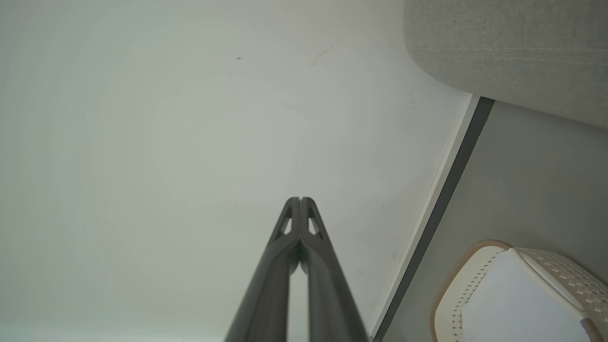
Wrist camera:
The spot at (515, 187) has a depth from the camera of 481 millimetres.
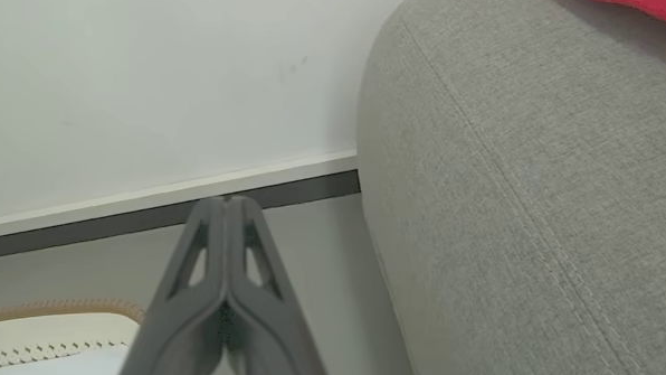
The spot at (46, 253) has a depth from the camera of 737 millimetres.
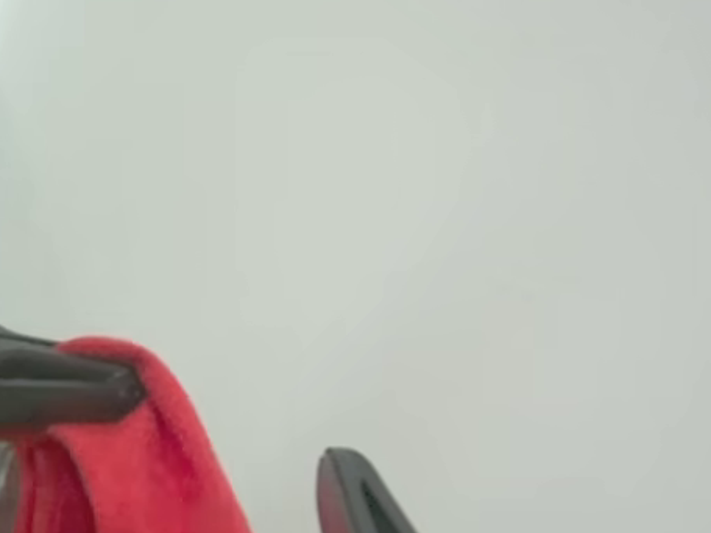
The spot at (415, 64) has a depth from the camera of 639 millimetres.
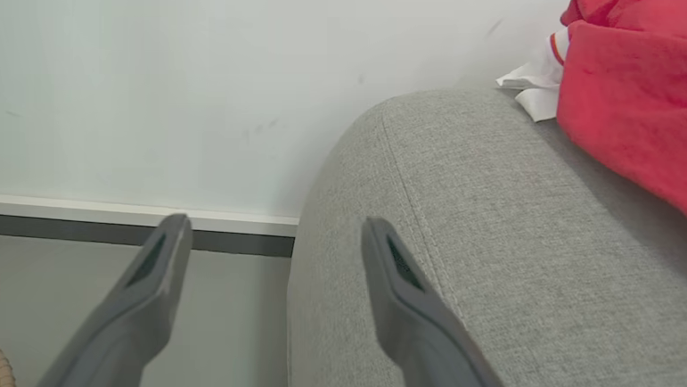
The spot at (345, 108) has a depth from the camera of 497 millimetres.
